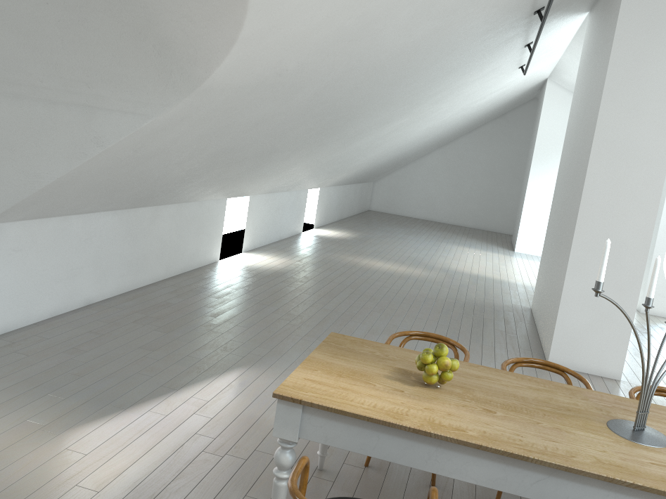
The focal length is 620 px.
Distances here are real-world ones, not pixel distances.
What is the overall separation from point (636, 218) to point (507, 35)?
2611 millimetres

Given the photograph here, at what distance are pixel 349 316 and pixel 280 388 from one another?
4.34 meters

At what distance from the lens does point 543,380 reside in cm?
336

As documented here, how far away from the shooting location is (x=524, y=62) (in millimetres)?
9995

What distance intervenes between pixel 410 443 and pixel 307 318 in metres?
4.18

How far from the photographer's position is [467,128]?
674 inches

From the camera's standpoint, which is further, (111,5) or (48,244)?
(48,244)

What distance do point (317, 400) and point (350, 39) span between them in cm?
282

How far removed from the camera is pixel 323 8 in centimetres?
364

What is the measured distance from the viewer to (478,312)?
820 cm

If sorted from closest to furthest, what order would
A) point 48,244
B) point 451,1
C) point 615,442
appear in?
point 615,442 → point 451,1 → point 48,244

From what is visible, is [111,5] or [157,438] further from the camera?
[157,438]

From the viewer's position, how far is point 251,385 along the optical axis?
4.74m

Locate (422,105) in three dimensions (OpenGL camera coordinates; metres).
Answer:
(1.33, 2.14, -9.18)

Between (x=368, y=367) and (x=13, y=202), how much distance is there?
2.95 meters

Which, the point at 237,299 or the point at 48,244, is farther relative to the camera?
the point at 237,299

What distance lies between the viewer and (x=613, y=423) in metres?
2.89

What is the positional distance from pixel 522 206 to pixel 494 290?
19.7 ft

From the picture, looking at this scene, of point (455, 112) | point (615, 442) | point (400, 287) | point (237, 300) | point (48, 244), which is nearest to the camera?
point (615, 442)

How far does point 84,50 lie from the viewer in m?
3.85

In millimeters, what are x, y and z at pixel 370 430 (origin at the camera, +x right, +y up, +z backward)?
(159, -754, -2629)

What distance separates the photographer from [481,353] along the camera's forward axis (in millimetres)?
6432

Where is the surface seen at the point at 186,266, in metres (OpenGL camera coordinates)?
(-1.86, -0.22, -7.93)
